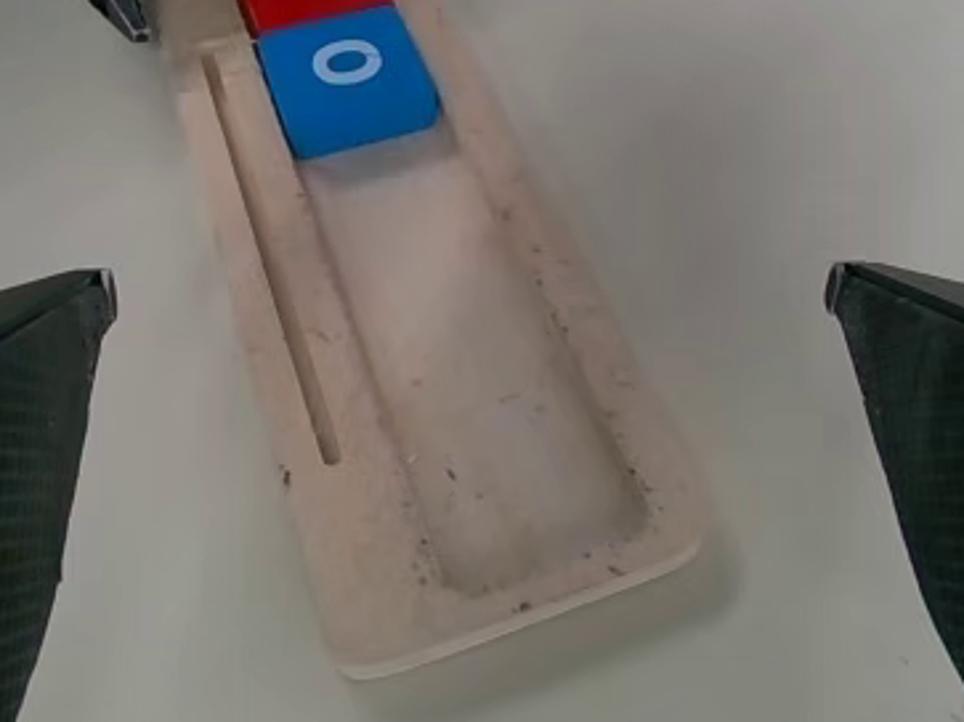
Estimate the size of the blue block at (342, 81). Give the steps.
Physical size ≈ 3.3 cm
Edges: (273, 99), (423, 62)
Size in the image = sqrt((423 - 273)^2 + (99 - 62)^2) = 154 px
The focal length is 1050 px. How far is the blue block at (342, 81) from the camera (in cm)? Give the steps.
Depth = focal length * physical size / size in the image = 1050 * 3.3 / 154 = 22.5 cm
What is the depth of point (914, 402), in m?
0.088
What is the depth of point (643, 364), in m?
0.185
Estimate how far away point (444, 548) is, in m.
0.163
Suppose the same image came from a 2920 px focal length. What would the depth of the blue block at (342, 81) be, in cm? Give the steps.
Depth = focal length * physical size / size in the image = 2920 * 3.3 / 154 = 62.6 cm
